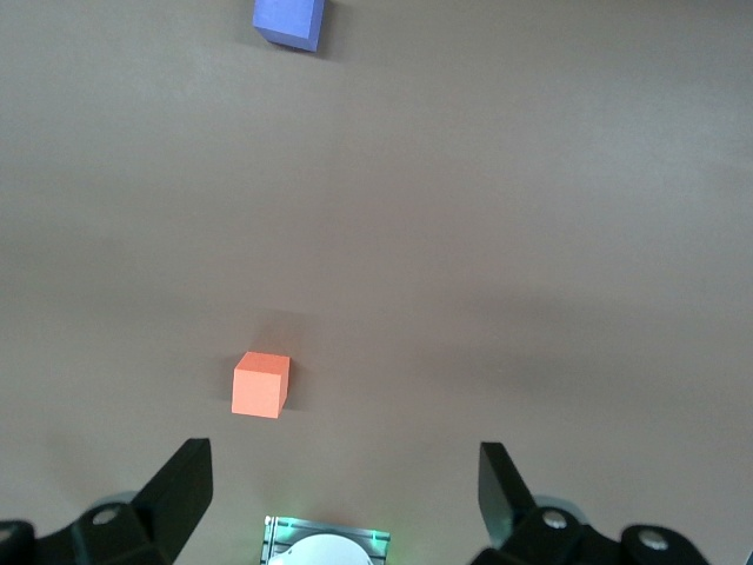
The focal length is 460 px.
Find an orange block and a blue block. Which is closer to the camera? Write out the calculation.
Orange block: at (260, 377), depth ≈ 57.4 cm
Blue block: at (286, 22), depth ≈ 47.5 cm
Depths: 47.5 < 57.4
Closer to the camera: blue block
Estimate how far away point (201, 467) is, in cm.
14.4
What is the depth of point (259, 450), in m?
0.67
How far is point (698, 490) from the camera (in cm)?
69.3
